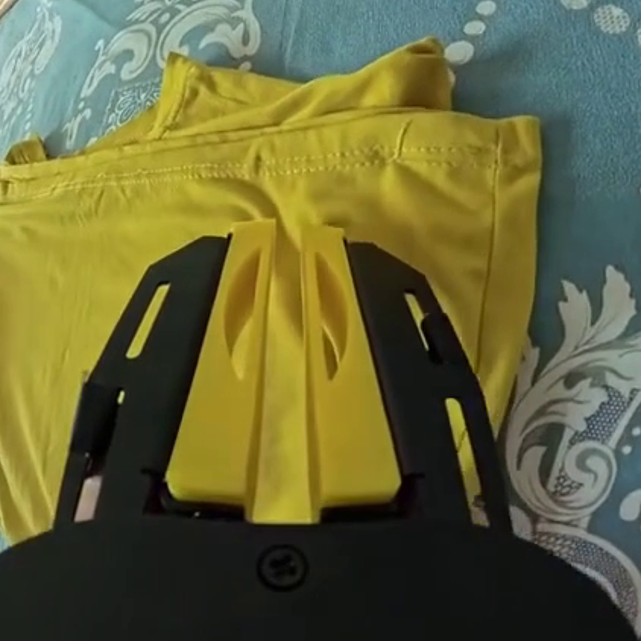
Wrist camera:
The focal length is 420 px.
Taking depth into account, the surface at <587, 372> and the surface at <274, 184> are 20.4 cm apart.
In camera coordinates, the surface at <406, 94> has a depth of 20.0 cm.
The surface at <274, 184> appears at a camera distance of 25.4 cm.
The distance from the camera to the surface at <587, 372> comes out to 18.0 cm.
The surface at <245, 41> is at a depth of 30.4 cm.
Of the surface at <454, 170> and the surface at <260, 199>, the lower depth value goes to the surface at <454, 170>.
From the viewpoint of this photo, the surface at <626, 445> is 16.9 cm away.
